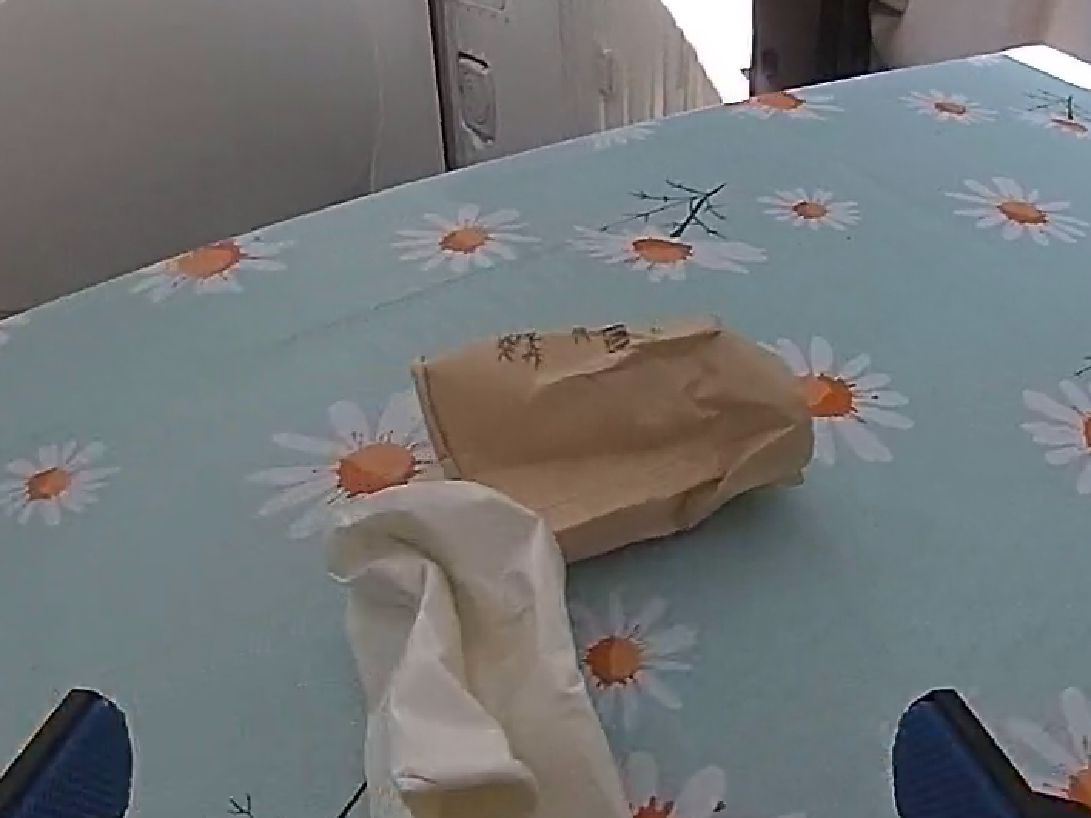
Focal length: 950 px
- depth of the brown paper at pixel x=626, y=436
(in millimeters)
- approx. 217 mm
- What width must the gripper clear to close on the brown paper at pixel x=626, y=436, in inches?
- approx. 2.0 in
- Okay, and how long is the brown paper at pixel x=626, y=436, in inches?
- approx. 3.2 in
